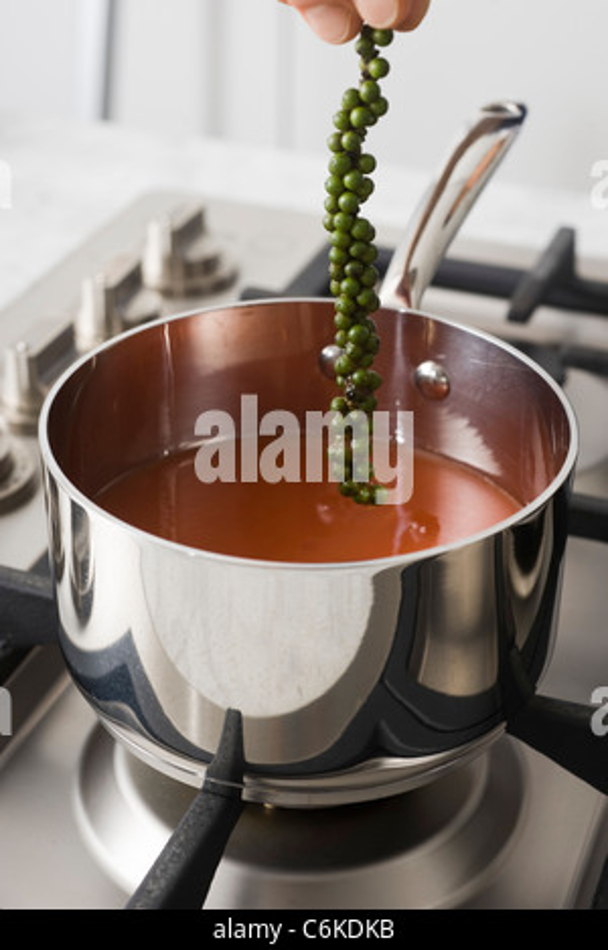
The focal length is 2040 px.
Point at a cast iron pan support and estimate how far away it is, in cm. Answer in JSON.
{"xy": [199, 831], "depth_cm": 59.5}
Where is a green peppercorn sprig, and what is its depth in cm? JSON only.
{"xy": [357, 248], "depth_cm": 61.6}
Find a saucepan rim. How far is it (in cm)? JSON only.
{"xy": [302, 566], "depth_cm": 55.0}
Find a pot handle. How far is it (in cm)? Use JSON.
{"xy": [448, 203], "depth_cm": 75.7}
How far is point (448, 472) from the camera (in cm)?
71.3
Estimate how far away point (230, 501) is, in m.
0.68
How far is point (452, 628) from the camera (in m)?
0.58
